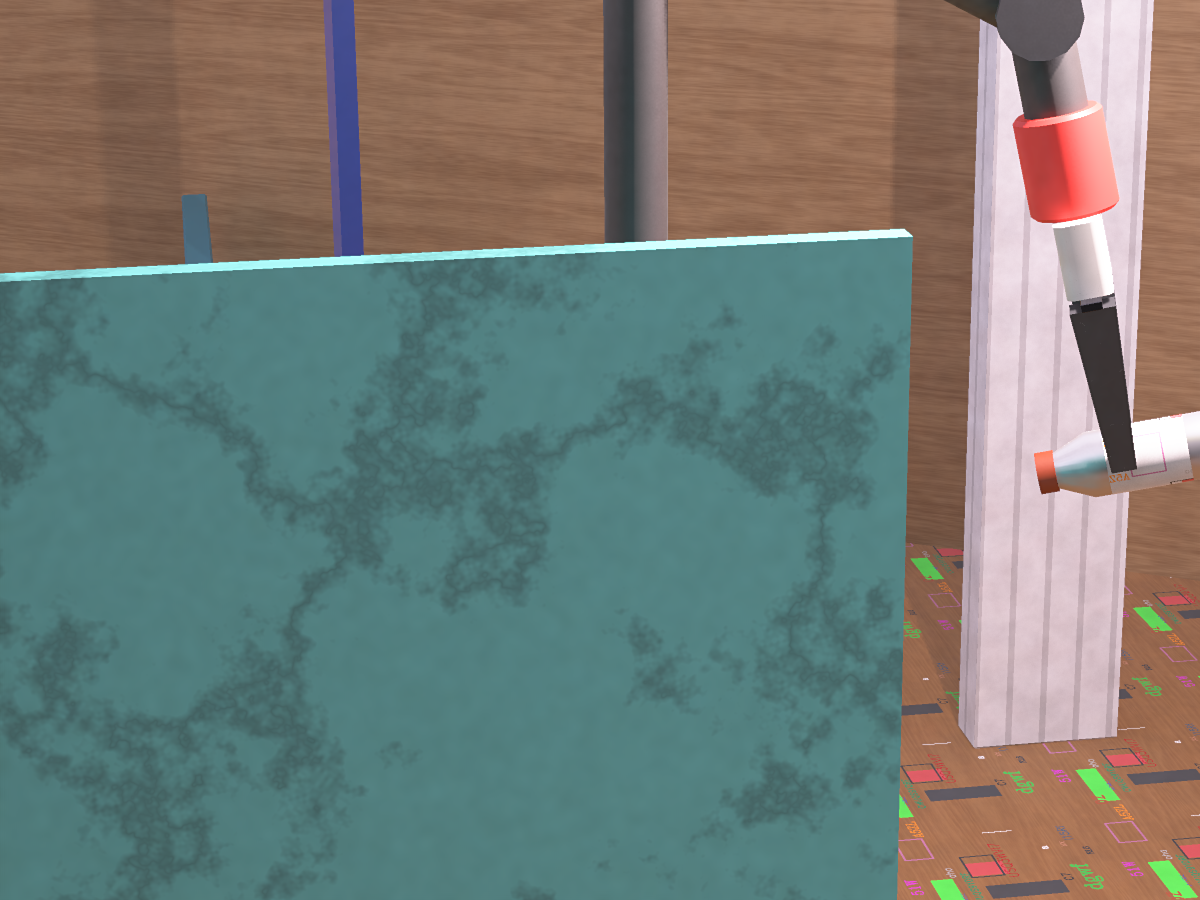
Please report the distance between the lens and the bottle seen at (1154,454).
A. 24 feet
B. 6 feet
C. 3 feet
D. 12 feet
Answer: B.
Please report the distance between the lens and the spot at (608,211).
A. 6 feet
B. 3 feet
C. 1 foot
Answer: A.
Please report the distance between the lens and the spot at (1049,464).
A. 14 feet
B. 6 feet
C. 3 feet
Answer: B.
Please report the distance between the lens and the spot at (1074,445).
A. 10 feet
B. 6 feet
C. 4 feet
Answer: B.
